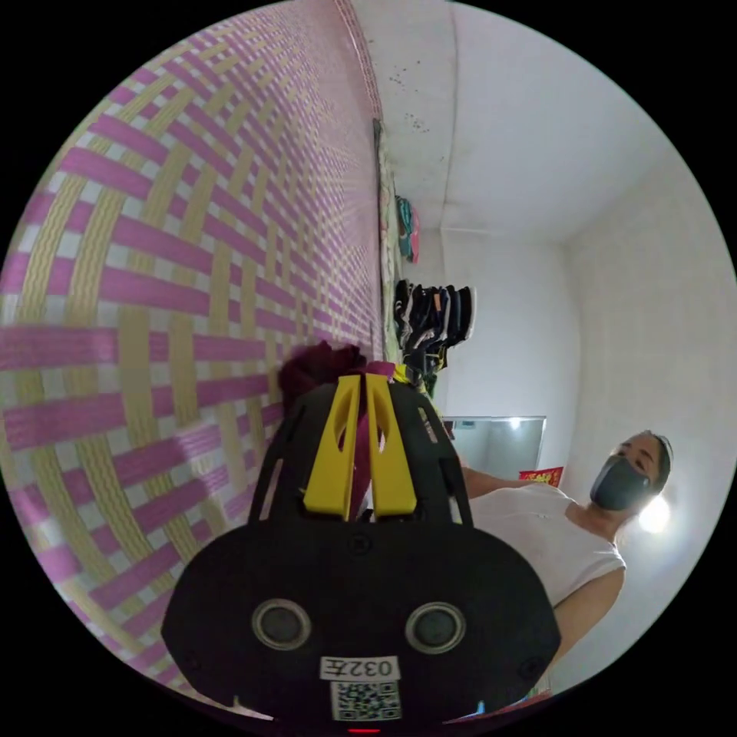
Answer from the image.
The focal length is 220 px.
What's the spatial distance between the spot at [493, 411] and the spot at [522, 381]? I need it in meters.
Approx. 0.488 meters.
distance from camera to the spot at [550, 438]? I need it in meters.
Approx. 2.070 meters.
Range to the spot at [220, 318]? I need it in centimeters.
Approx. 11.5 centimeters.
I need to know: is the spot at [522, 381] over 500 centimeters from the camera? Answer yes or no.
No.
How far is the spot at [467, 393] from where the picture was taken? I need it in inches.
Approx. 87.1 inches.
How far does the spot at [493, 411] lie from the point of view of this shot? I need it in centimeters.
Approx. 218.0 centimeters.
